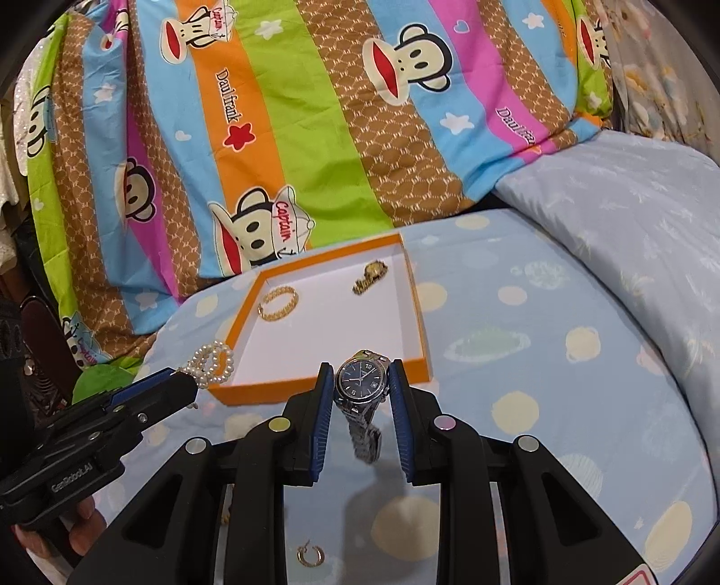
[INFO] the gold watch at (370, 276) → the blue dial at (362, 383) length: 22.5 cm
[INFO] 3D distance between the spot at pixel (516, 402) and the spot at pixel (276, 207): 50.8 cm
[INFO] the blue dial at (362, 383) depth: 11.8 cm
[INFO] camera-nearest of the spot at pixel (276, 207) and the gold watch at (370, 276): the gold watch at (370, 276)
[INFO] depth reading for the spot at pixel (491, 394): 18.5 cm
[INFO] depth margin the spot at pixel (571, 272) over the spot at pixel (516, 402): 6.9 cm
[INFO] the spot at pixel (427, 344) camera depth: 24.2 cm
